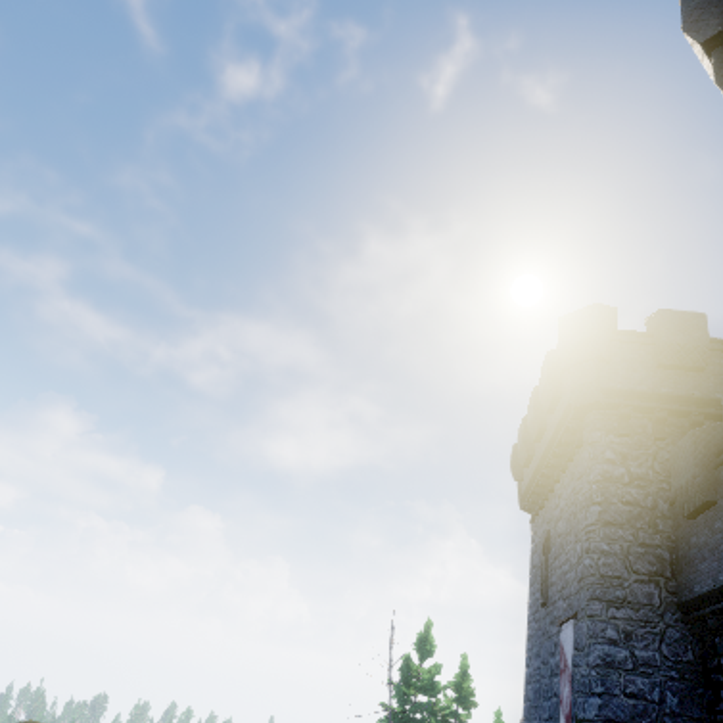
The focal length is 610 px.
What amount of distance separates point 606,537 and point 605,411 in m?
3.86

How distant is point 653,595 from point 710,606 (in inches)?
70.0

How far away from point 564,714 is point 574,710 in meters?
0.74

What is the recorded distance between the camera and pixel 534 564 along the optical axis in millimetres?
23909

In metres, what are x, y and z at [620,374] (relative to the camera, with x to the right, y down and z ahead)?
(7.70, 0.54, 18.06)

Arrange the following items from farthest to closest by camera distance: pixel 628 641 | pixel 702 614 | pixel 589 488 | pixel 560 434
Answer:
1. pixel 560 434
2. pixel 589 488
3. pixel 628 641
4. pixel 702 614

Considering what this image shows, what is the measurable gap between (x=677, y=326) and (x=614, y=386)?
2.63m

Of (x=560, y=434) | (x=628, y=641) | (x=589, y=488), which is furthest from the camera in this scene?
(x=560, y=434)

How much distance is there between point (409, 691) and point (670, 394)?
3028 cm

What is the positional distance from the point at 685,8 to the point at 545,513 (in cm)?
1683

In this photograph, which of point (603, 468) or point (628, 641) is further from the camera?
point (603, 468)

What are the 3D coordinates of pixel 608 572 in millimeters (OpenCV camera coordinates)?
(6572, 5667, 15505)

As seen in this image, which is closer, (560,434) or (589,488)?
(589,488)

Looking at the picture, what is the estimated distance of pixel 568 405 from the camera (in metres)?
18.9

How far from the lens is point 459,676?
45.3 m

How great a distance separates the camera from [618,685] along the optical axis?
1406 centimetres

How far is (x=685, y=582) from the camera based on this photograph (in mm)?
14700

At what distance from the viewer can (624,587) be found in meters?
15.3

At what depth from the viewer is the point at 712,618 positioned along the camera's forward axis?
13319mm

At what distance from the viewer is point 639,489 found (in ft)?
54.6

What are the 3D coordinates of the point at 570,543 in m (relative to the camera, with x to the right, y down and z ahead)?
(6.44, 5.69, 18.10)

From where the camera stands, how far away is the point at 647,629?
578 inches

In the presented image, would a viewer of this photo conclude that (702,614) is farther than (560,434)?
No
